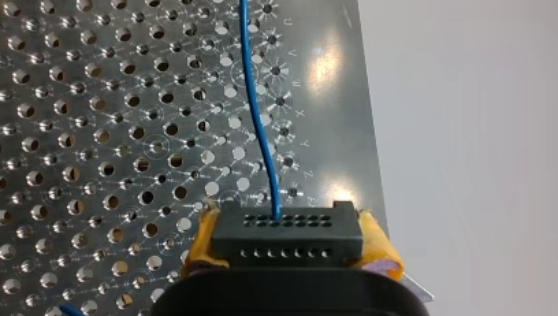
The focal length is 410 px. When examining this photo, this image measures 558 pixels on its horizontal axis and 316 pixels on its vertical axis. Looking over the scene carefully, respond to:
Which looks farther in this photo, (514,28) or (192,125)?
(514,28)

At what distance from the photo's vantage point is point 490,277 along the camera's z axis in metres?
0.294

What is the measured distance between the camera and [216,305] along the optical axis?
2.98 inches

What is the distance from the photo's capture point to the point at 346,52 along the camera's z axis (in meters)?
0.276

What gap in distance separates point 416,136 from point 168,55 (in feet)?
0.570

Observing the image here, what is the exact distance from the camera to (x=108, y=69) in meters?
0.252

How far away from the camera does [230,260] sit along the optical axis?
0.107m

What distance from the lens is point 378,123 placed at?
0.283 meters

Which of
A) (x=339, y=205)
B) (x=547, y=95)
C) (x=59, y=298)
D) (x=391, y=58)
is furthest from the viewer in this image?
(x=547, y=95)

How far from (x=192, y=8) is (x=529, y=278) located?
0.302 metres

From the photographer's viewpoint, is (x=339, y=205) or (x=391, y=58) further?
(x=391, y=58)

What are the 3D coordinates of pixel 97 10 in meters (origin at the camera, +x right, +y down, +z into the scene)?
(-0.109, -0.089, 0.253)

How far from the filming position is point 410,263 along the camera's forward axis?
28.6cm

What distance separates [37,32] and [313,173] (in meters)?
0.186

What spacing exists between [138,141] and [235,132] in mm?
59

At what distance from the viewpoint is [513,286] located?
29.7 centimetres

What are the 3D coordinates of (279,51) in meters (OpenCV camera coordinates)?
(0.000, -0.069, 0.269)

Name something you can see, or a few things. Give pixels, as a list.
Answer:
- thin blue cable [256, 111]
